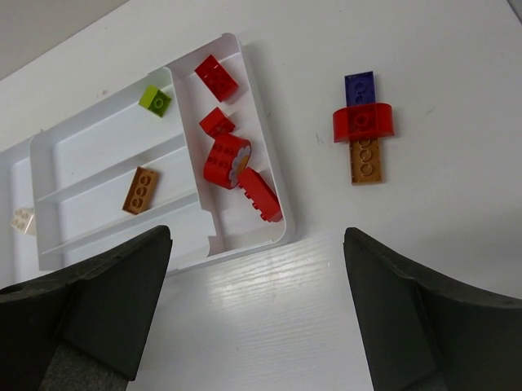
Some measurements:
Quick one: depth of the orange-brown brick seen at x=139, y=190 in centimetres? Just the number. 43.5
Quick one: depth of the dark blue brick seen at x=359, y=88 in centimetres? Just the number. 36.1
Quick one: depth of the lime green brick seen at x=155, y=99 in centimetres? Just the number. 43.2
Quick one: depth of the tray seen at x=98, y=155 in centimetres? Just the number. 48.0
Quick one: depth of the orange-brown plate seen at x=367, y=162 in centimetres? Just the number. 34.3
Quick one: depth of the red arch seen at x=364, y=122 in centimetres? Just the number. 33.9
Give your best guess for how wide the lime green brick seen at x=155, y=99 is. (in centimetres) Just the number. 3.6
Can you measure the lime green brick seen at x=155, y=99 to the dark blue brick seen at x=359, y=88 in centimetres? Just the number. 26.6
